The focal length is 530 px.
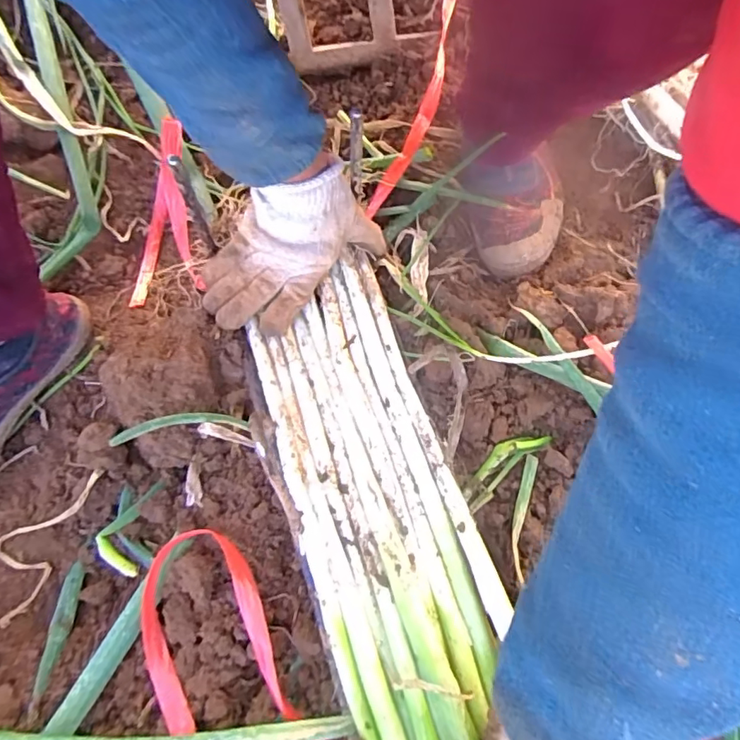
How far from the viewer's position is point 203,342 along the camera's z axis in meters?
0.487

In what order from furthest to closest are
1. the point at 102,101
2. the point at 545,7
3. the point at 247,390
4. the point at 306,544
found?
1. the point at 102,101
2. the point at 247,390
3. the point at 306,544
4. the point at 545,7

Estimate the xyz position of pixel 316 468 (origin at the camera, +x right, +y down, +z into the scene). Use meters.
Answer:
(-0.040, 0.077, 0.443)

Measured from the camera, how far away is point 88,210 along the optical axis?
1.832 ft

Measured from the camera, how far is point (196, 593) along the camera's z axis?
43.5 centimetres

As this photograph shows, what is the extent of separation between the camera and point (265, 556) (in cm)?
45.5

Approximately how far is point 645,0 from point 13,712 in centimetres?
61.4

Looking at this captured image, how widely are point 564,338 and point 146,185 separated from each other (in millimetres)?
481

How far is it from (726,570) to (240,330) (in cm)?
41.4

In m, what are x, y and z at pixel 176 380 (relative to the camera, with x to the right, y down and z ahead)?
(-0.156, 0.007, 0.457)

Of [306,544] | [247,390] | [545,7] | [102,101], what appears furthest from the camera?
[102,101]

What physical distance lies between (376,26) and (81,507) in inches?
23.33

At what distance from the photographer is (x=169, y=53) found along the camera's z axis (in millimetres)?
315

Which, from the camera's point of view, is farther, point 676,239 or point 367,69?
point 367,69

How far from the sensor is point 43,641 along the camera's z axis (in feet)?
1.634

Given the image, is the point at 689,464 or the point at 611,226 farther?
the point at 611,226

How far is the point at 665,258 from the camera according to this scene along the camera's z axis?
16.6 cm

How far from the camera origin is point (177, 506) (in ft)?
1.572

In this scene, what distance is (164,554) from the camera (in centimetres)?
45.6

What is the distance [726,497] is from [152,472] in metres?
0.465

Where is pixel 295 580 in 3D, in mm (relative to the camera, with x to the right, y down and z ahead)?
(-57, 170, 457)

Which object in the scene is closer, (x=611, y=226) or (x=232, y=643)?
(x=232, y=643)

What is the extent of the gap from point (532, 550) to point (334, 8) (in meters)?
0.639
